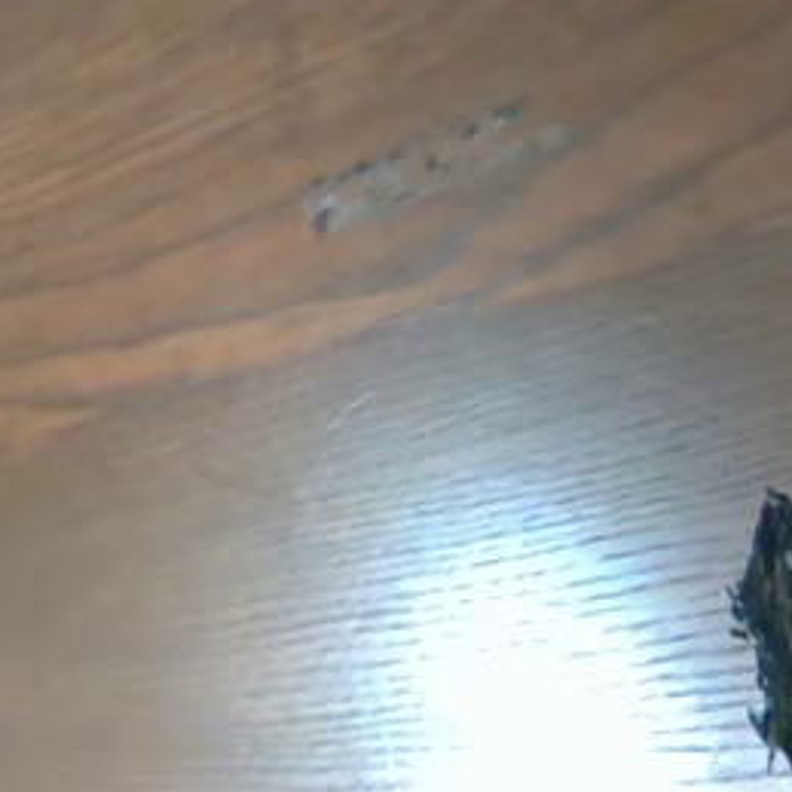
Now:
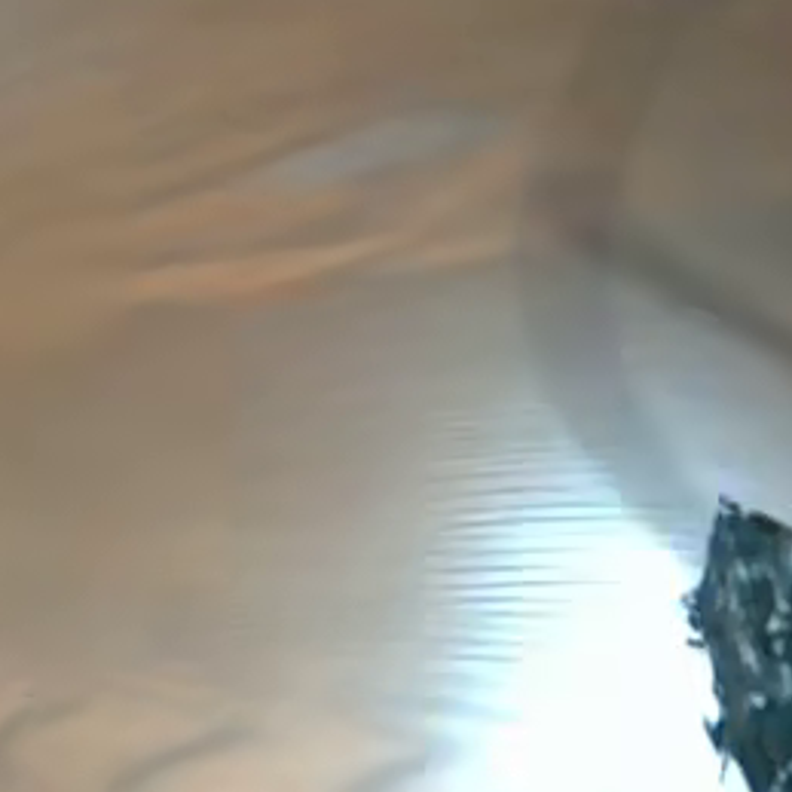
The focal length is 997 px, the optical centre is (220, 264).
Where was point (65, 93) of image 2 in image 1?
[5, 155]
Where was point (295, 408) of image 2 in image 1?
[344, 498]
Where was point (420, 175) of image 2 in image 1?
[486, 207]
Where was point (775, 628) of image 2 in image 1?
on the gripper
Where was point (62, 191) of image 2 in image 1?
[8, 273]
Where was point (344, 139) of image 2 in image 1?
[384, 174]
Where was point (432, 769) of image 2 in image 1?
out of view
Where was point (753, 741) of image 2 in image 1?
on the gripper
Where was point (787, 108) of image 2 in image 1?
out of view
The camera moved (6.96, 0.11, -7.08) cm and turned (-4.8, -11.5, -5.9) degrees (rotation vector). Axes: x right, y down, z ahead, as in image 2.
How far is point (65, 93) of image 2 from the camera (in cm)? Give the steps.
Match in image 1: (5, 155)
Lens distortion: small
Corrected for the turn = (5, 155) rotated by (4.8, 11.5, 5.9) degrees = (223, 61)
Shift in x = 223 - 65 = 158 px
Pixels from centre = 223 - 220 = 3 px
Depth = (focal length * move right - pixels from centre * move ahead) / shift = (997 * 6.96 - 3 * (-7.08)) / 158 = (6939.12 - (-21.24)) / 158 = 6960.36 / 158 = 44.1 cm
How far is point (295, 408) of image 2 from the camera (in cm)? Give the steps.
Match in image 1: (344, 498)
Lens distortion: small
Corrected for the turn = (344, 498) rotated by (4.8, 11.5, 5.9) degrees = (529, 442)
Shift in x = 529 - 295 = 234 px
Pixels from centre = 529 - 220 = 309 px
Depth = (focal length * move right - pixels from centre * move ahead) / shift = (997 * 6.96 - 309 * (-7.08)) / 234 = (6939.12 - (-2187.72)) / 234 = 9126.84 / 234 = 39.0 cm
